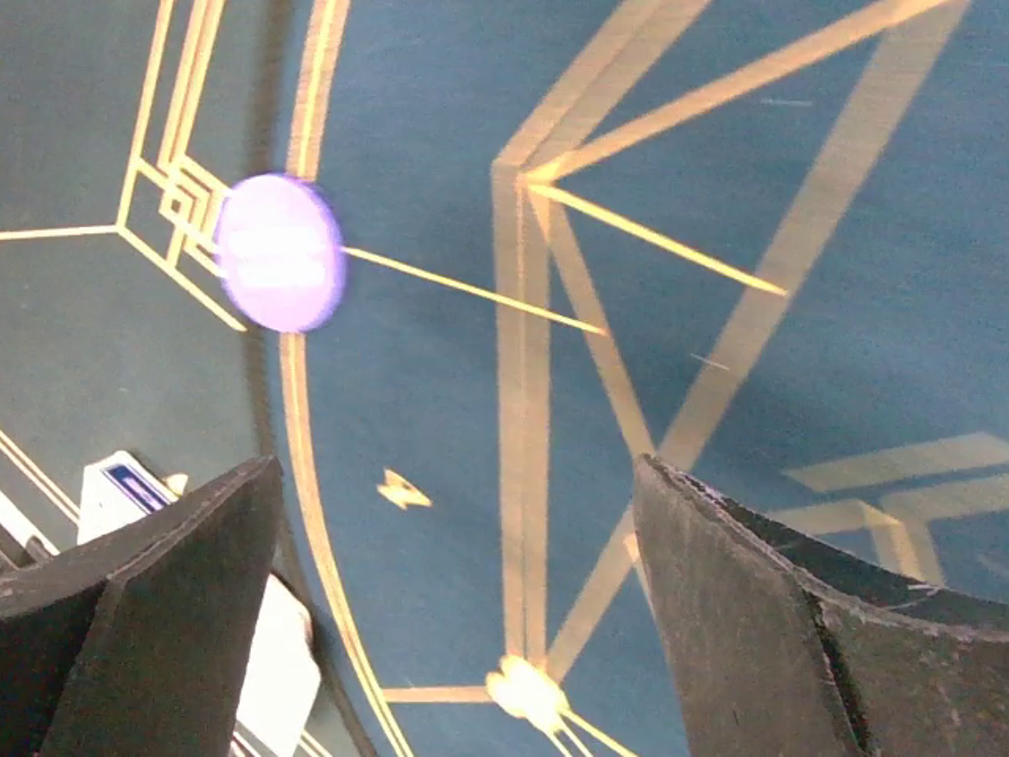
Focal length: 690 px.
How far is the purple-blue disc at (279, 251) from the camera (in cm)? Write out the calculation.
Real size ≈ 4.7 cm
Edge pixels: (258, 175), (302, 332)
Size in the image = sqrt((302 - 258)^2 + (332 - 175)^2) = 163 px
Distance from the camera = focal length * real size / size in the image = 690 * 4.7 / 163 = 19.9 cm
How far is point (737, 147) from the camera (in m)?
0.143
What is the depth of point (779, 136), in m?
0.139
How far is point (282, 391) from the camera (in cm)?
22.8
